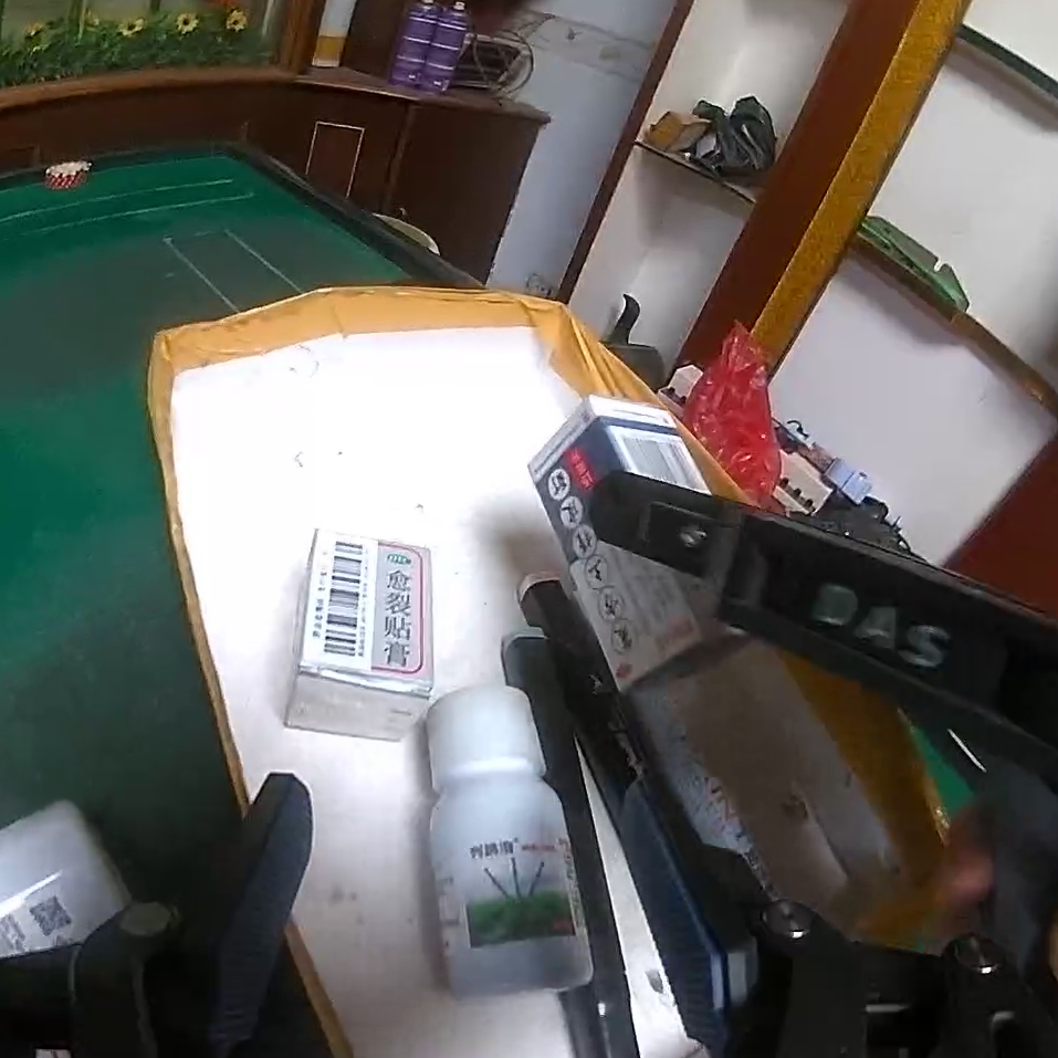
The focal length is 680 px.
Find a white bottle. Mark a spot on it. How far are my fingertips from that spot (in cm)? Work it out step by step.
Where the fingertips would meet: at (466, 782), depth ≈ 13.1 cm
White bottle: at (501, 852), depth ≈ 14.7 cm
Forward = object depth - fingertip depth = 14.7 - 13.1 = 1.6 cm
Right of the fingertips ≈ 0.8 cm
Down from the fingertips ≈ 2.1 cm
Distance = √(forward² + right² + down²) = √(1.6² + 0.8² + 2.1²) = 2.8 cm
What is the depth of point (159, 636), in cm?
19.8
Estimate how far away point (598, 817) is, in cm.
19.1
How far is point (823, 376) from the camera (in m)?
1.104
